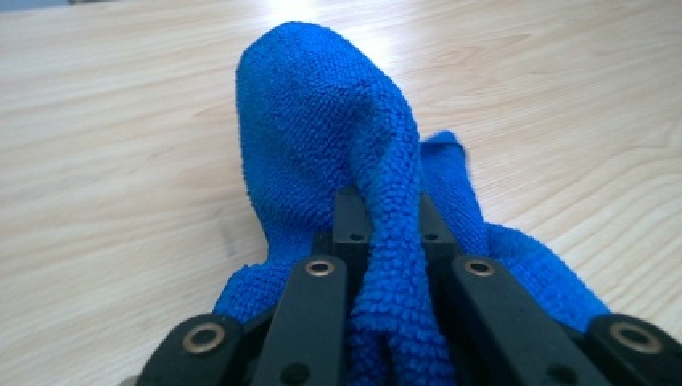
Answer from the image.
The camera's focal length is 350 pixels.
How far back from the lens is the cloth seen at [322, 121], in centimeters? 10.9 cm
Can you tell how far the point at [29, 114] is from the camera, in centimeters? 21.4 cm
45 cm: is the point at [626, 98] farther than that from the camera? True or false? false
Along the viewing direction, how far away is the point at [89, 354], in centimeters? 13.8 cm
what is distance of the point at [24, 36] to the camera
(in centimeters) 26.4 cm
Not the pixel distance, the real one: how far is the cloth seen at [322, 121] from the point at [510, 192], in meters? 0.152 m
